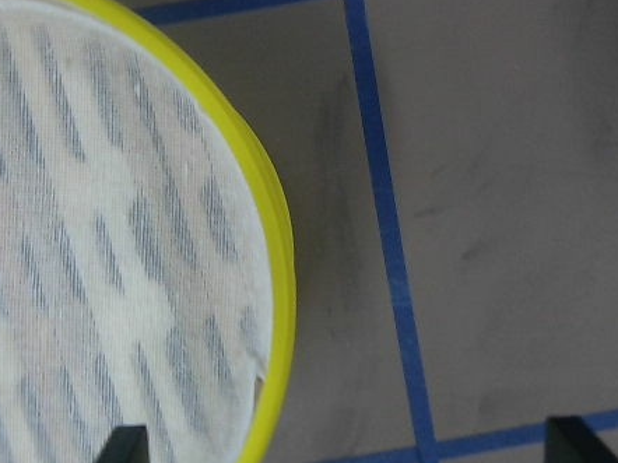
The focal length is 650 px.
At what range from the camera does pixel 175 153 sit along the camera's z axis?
0.266 metres

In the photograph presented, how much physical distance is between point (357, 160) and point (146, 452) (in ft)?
0.660

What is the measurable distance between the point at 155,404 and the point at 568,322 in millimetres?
204

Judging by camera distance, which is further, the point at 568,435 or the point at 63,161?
the point at 63,161

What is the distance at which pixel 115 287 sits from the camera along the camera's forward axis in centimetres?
27.2

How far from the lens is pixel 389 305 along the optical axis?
0.326 m

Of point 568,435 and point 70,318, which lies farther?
point 70,318

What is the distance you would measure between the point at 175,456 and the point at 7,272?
0.339 ft

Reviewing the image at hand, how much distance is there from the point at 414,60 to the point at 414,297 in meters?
0.117

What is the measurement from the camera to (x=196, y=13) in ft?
1.010

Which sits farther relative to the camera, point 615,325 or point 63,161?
point 615,325

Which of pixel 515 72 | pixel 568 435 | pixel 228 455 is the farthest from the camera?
pixel 515 72

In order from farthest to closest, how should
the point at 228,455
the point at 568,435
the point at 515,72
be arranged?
1. the point at 515,72
2. the point at 228,455
3. the point at 568,435

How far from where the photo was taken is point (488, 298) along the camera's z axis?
12.88 inches

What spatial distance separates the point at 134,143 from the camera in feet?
0.879

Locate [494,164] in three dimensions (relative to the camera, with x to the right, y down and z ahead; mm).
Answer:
(92, -33, 321)

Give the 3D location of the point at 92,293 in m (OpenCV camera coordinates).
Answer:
(-0.091, 0.026, 0.272)

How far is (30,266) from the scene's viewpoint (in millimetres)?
272

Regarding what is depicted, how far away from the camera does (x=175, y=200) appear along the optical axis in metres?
0.271

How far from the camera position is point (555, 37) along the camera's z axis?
1.035 feet

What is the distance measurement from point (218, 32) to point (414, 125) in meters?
0.106

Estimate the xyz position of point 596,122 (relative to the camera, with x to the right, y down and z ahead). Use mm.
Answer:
(143, -54, 321)

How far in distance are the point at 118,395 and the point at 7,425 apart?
0.153ft
